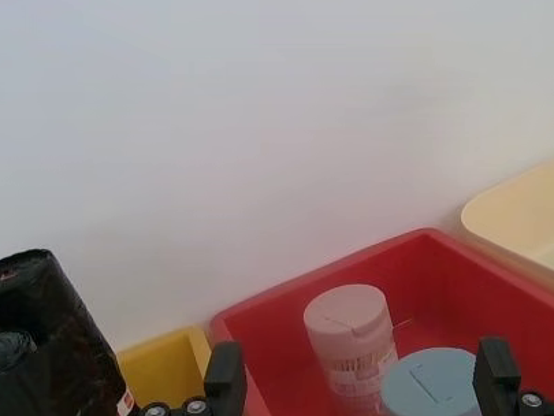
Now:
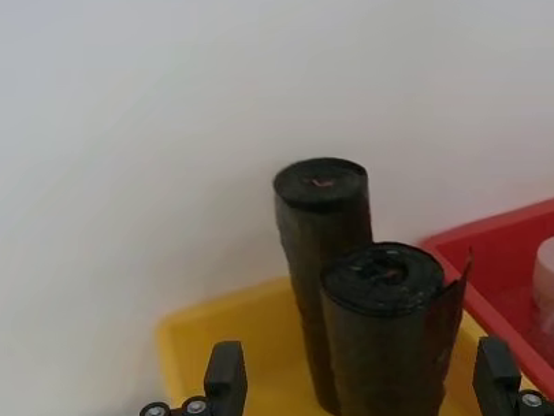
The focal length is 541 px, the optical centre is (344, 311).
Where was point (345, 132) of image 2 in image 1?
[67, 221]
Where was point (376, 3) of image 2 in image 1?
[61, 95]
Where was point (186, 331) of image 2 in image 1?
out of view
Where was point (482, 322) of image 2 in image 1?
hidden
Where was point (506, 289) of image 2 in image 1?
hidden
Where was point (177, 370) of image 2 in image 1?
out of view
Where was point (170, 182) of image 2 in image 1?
out of view
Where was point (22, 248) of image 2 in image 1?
out of view
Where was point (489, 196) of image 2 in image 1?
[273, 259]
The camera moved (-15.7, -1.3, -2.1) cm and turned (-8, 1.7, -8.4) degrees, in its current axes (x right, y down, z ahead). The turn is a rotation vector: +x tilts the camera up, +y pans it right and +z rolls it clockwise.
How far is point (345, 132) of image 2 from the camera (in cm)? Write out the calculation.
Match in image 1: (67, 221)
Lens distortion: small
Without the rotation = (67, 221) rotated by (8, -1.7, 8.4) degrees = (58, 95)
Shift in x = 58 − 345 = -287 px
Pixels from centre = 58 − 344 = -286 px
Depth = (focal length × move right − pixels from centre × move ahead) / shift = (541 × (-15.7) − (-286) × (-2.1)) / (-287) = (-8493.7 − 600.6) / (-287) = -9094.3 / (-287) = 31.7 cm
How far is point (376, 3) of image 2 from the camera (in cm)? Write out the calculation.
Match in image 1: (61, 95)
Lens distortion: small
Without the rotation = (61, 95) rotated by (8, -1.7, 8.4) degrees = (62, -48)
Shift in x = 62 − 376 = -314 px
Pixels from centre = 62 − 344 = -282 px
Depth = (focal length × move right − pixels from centre × move ahead) / shift = (541 × (-15.7) − (-282) × (-2.1)) / (-314) = (-8493.7 − 592.2) / (-314) = -9085.9 / (-314) = 28.9 cm
